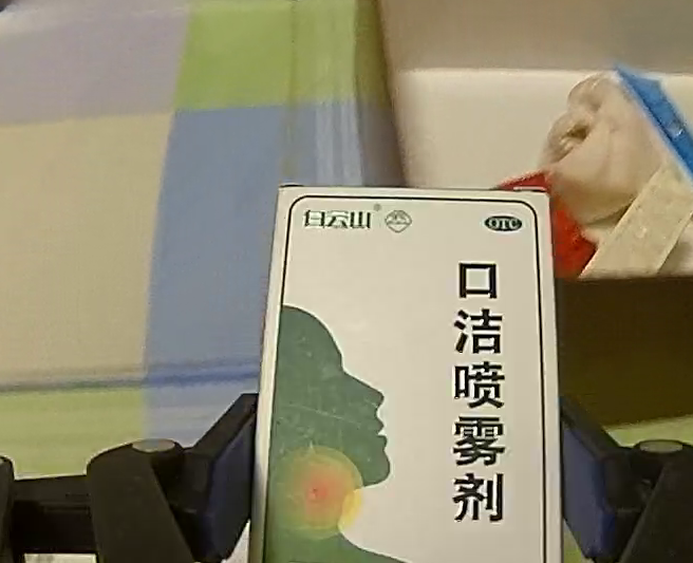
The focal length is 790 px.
<question>For the surface at (151, 400) and the surface at (445, 551), how much farther from the camera is the first? (in cm) Say it as you would aloud.</question>
<answer>twenty-one centimetres</answer>
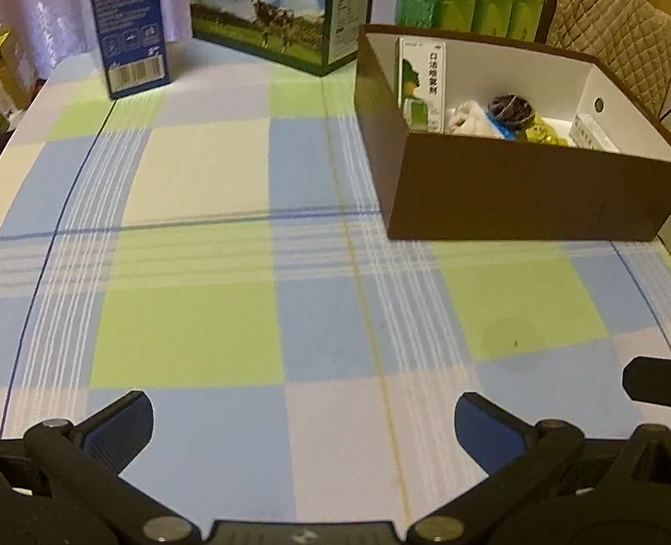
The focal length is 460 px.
<question>For the surface at (535, 74) and the surface at (139, 371), how much farther from the camera is the first? (in cm) Say it as you would aloud.</question>
<answer>twenty-three centimetres</answer>
